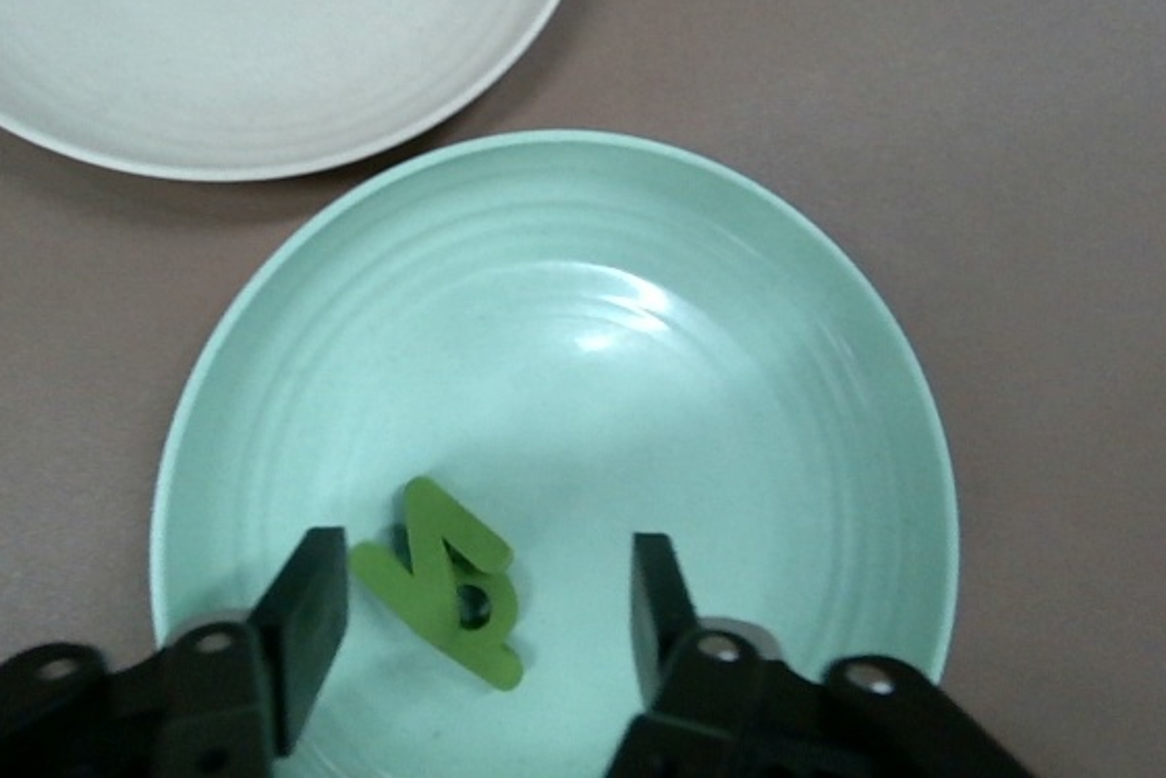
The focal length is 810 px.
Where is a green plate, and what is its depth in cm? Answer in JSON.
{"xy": [579, 326], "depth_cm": 22.3}
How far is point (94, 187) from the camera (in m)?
0.214
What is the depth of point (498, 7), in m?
0.228
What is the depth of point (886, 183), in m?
0.250
